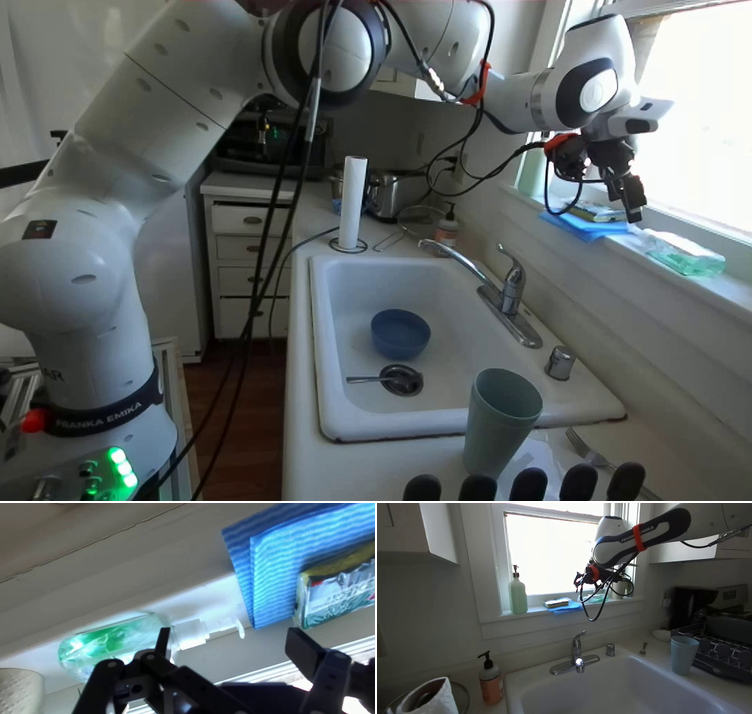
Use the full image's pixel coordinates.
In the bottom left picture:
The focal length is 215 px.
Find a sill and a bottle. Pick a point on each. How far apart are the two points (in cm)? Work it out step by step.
Sill: pixel (215, 593), depth ≈ 21.0 cm
Bottle: pixel (114, 639), depth ≈ 21.1 cm
Difference across the image ≈ 10.9 cm
Depth difference = 21.1 − 21.0 = 0.1 cm
Total distance = √(difference across the image² + depth difference²) = √(10.9² + 0.1²) = 10.9 cm
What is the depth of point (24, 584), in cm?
32.9
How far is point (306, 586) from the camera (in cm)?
18.4
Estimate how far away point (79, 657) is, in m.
0.219
